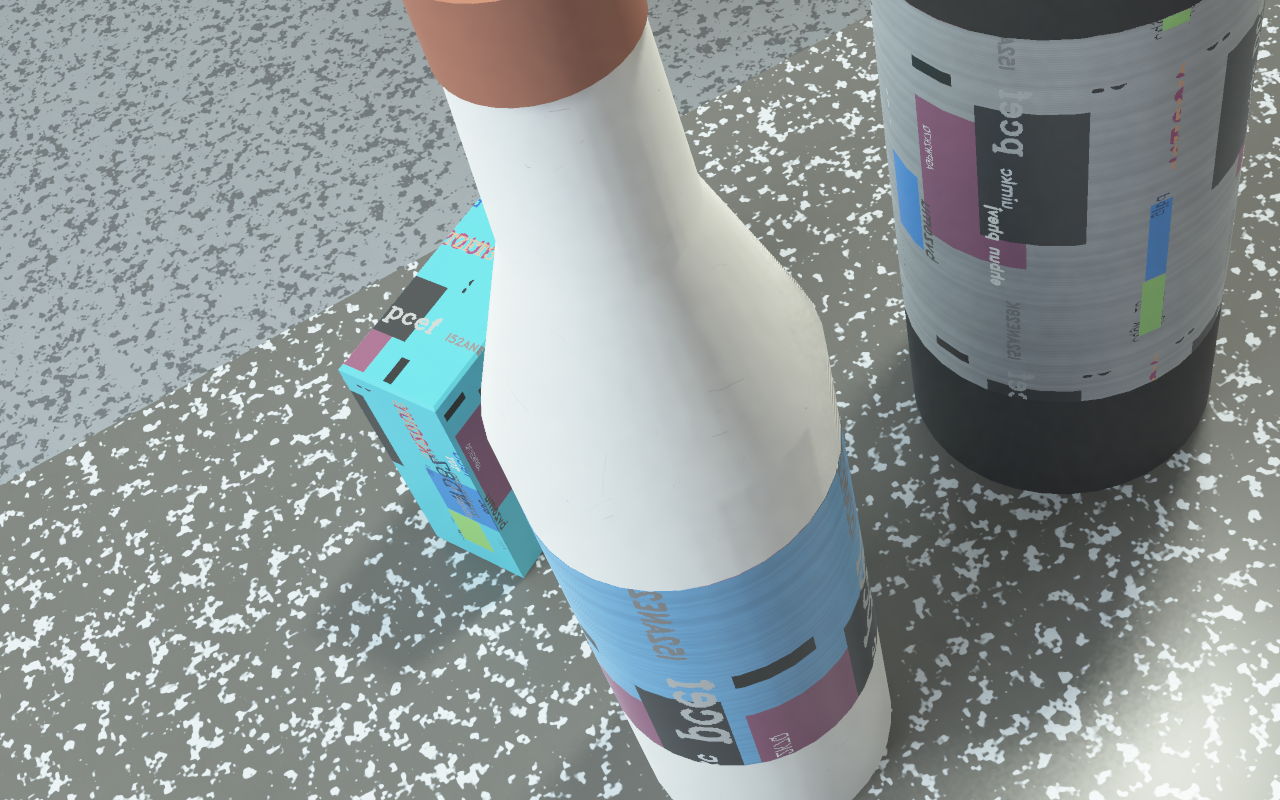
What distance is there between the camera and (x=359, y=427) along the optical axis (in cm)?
45.4

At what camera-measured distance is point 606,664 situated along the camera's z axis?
0.312 meters

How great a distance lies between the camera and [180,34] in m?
2.111

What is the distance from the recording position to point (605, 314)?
22.8 centimetres

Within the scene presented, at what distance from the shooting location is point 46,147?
2.028 metres

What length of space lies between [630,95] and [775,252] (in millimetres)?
259

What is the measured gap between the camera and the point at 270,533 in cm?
43.8

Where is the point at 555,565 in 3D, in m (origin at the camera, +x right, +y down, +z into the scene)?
(-0.015, 0.030, 0.283)

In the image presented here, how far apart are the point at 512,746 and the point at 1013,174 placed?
0.183 m

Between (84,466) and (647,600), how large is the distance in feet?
0.843

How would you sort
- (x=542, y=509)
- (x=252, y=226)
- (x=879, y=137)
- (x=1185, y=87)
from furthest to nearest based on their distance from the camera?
(x=252, y=226), (x=879, y=137), (x=1185, y=87), (x=542, y=509)

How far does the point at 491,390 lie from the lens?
0.257m

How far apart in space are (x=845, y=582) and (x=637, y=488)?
0.068m

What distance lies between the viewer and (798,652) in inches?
11.67

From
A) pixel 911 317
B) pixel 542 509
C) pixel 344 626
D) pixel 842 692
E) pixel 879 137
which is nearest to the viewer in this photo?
pixel 542 509

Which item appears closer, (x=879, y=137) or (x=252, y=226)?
(x=879, y=137)

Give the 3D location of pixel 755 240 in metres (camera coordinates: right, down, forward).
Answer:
(0.018, -0.026, 0.252)

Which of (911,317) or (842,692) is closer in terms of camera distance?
(842,692)

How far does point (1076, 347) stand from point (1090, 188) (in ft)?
0.166

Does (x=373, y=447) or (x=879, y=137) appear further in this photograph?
(x=879, y=137)

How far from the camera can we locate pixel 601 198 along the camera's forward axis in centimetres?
21.3

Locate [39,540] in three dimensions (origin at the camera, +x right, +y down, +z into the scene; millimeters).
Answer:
(-173, 41, 454)

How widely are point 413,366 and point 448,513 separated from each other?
5.7 cm
